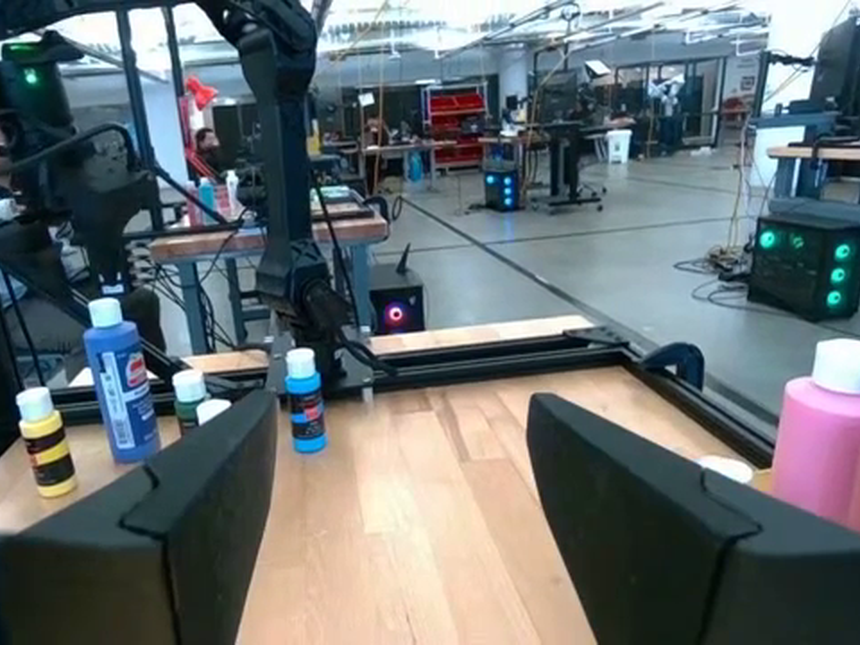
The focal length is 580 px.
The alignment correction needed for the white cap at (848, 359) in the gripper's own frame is 25.2 cm right and 7.3 cm down.
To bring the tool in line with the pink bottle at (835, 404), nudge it right.
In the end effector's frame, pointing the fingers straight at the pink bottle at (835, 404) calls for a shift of 24.5 cm right and 9.5 cm down.
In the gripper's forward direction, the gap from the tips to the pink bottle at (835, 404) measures 17.6 cm.
